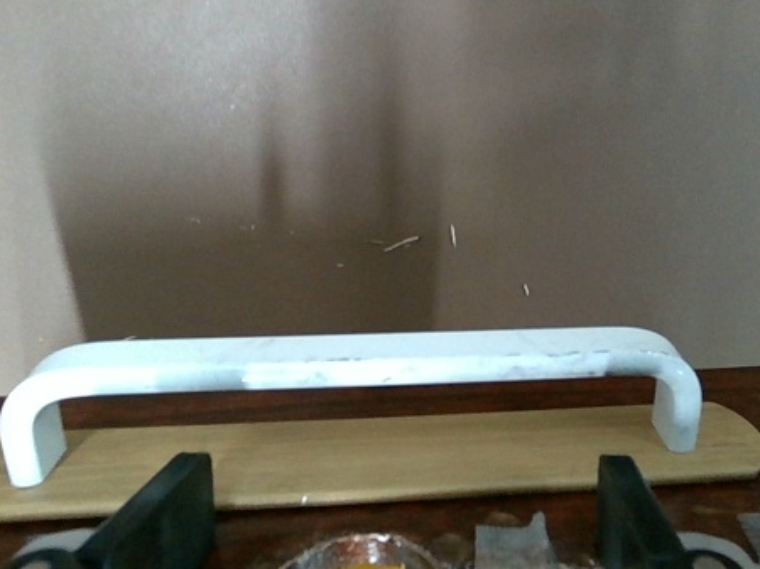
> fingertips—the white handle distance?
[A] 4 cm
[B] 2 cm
[A]
